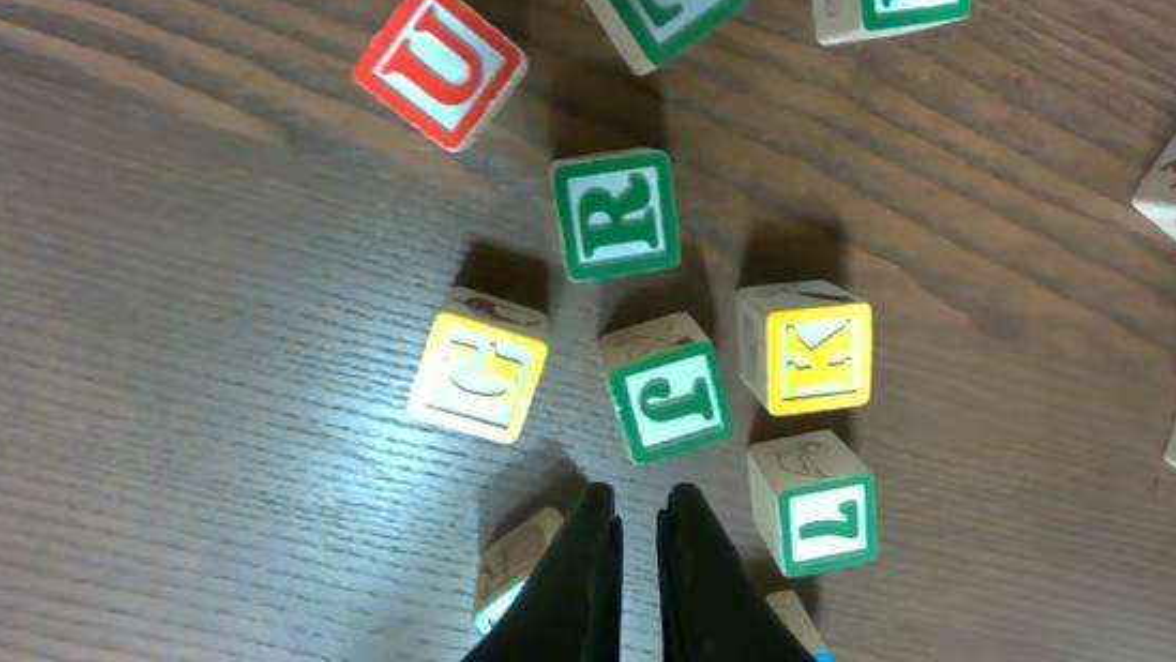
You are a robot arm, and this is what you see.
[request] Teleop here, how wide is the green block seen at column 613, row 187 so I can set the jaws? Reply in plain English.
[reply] Width-wise, the green block seen at column 613, row 187 comes in at 2.9 cm.
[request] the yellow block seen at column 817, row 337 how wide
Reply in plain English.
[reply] The yellow block seen at column 817, row 337 is roughly 3.0 cm across.
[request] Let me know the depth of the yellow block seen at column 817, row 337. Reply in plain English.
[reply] Relative to the camera, the yellow block seen at column 817, row 337 sits at a depth of 19.1 cm.
